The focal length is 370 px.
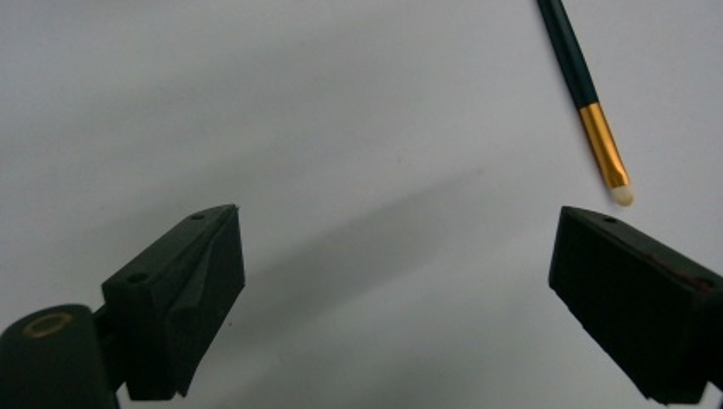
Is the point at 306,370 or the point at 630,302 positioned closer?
the point at 630,302

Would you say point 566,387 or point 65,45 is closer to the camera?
point 65,45

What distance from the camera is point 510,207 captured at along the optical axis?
0.477 feet

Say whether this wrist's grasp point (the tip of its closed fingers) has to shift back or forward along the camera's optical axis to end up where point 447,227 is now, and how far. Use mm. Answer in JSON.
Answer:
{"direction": "forward", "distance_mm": 27}

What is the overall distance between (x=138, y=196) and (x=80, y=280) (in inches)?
1.24

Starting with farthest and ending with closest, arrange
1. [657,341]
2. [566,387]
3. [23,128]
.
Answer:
1. [566,387]
2. [23,128]
3. [657,341]

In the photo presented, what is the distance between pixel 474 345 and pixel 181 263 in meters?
0.111

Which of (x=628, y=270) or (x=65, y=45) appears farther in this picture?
(x=65, y=45)

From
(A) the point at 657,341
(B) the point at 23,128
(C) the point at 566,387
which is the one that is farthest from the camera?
(C) the point at 566,387

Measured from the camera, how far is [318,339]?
0.420 ft

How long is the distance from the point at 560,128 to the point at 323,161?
99mm

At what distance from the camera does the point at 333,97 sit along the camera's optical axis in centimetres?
13.7

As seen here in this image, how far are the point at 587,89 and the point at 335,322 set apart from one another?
0.449ft

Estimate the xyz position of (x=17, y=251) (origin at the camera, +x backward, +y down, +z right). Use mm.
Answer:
(-115, 14, -108)

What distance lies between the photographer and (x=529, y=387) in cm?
14.0

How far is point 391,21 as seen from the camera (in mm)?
144

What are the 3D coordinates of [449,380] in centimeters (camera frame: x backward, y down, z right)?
(-13.5, 6.4, 3.2)

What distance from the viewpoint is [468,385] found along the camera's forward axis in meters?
0.136

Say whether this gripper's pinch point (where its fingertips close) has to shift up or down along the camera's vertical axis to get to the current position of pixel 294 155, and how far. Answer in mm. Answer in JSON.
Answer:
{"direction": "up", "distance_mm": 25}

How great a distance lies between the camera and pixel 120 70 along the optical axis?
0.125 metres

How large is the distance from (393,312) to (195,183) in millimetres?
83

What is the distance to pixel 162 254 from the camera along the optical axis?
6.7 cm

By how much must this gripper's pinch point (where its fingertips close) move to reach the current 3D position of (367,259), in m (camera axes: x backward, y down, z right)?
(-0.020, 0.012, -0.008)

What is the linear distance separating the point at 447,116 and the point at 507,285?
0.069 metres

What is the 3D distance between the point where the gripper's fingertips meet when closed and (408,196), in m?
0.028

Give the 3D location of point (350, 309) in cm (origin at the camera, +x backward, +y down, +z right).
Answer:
(-13.1, 3.7, -0.4)

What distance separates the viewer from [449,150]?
14.3cm
